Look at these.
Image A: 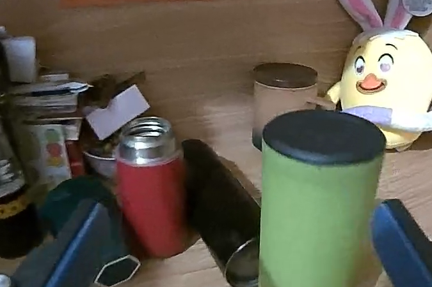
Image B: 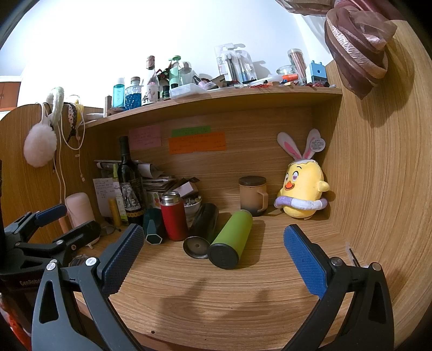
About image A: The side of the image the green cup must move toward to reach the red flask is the left.
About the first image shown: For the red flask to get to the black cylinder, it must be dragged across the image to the right.
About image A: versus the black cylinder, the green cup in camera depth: closer
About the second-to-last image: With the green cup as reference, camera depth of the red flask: farther.
